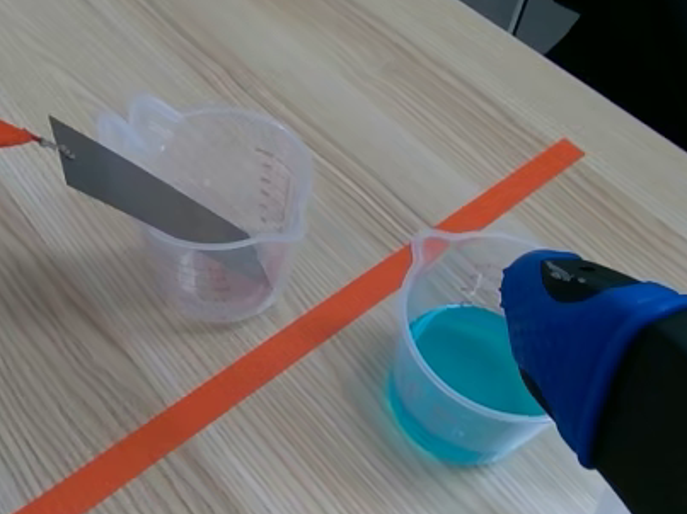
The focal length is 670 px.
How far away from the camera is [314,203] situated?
0.43 meters

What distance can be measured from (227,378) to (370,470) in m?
0.09

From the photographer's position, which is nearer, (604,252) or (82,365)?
(82,365)

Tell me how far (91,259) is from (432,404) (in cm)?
21.7

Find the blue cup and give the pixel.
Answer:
(464, 380)

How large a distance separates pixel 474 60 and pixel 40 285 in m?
0.36

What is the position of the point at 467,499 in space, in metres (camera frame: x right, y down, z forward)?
(0.061, 0.120, 0.333)

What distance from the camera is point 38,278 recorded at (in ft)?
1.22

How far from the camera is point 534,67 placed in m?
0.54

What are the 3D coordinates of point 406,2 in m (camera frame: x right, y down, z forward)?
(0.053, -0.215, 0.567)

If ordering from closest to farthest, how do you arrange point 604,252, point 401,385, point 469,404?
point 469,404 → point 401,385 → point 604,252

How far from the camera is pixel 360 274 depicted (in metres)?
0.40

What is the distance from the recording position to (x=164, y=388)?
345mm

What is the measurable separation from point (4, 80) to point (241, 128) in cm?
22.6

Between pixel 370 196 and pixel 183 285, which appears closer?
pixel 183 285

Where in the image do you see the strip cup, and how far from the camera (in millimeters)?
(236, 278), 325 millimeters

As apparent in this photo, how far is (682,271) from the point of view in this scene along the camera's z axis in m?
0.43

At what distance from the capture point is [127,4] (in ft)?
1.72

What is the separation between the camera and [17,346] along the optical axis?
1.139 feet
